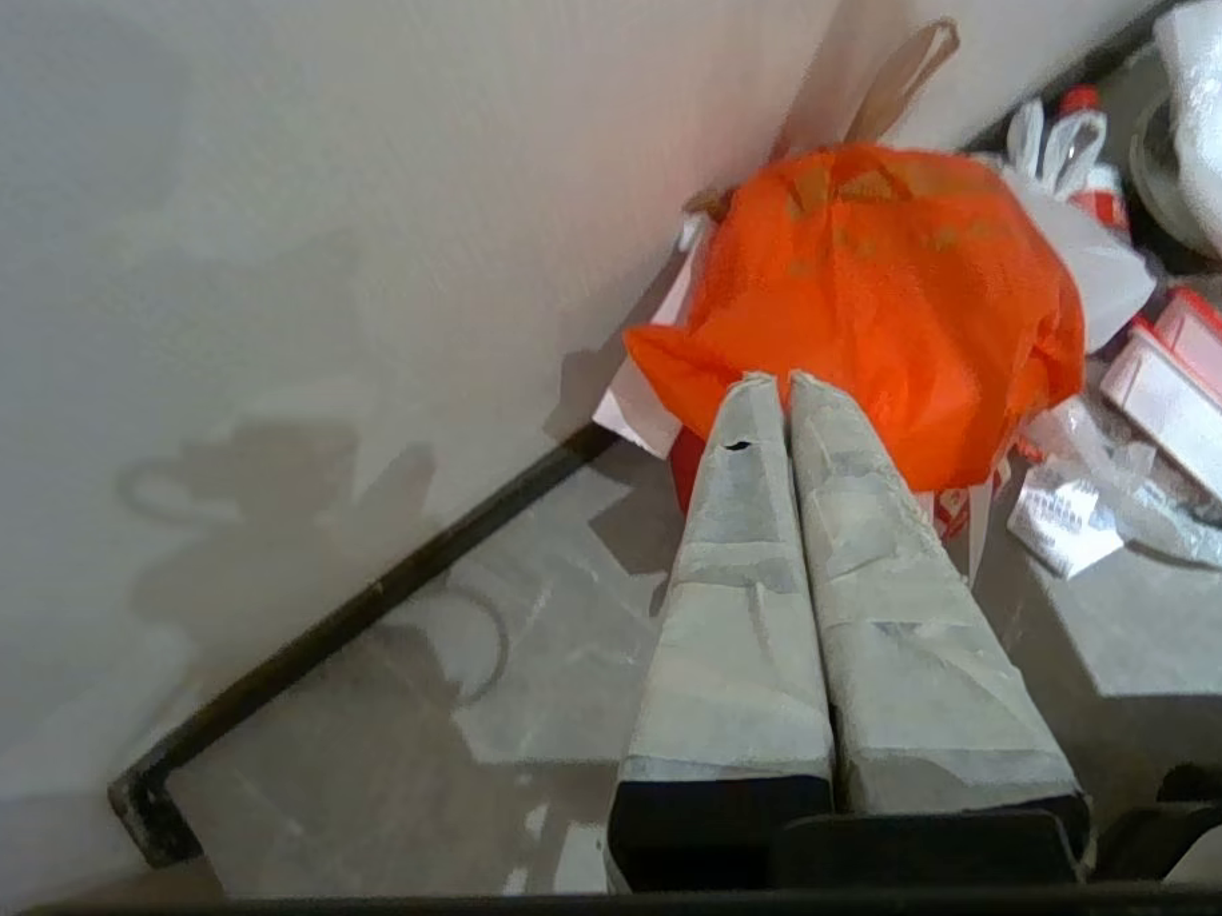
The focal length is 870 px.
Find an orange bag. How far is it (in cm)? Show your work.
Pixel: (886, 283)
Opposite edges: (736, 191), (997, 460)
Size in pixels = sqrt((997 - 736)^2 + (460 - 191)^2) = 375 px
Physical size ≈ 19.8 cm
Depth = focal length * physical size / size in pixels = 870 * 19.8 / 375 = 45.9 cm
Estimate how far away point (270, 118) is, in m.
0.275
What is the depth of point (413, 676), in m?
0.679
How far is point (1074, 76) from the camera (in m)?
0.786
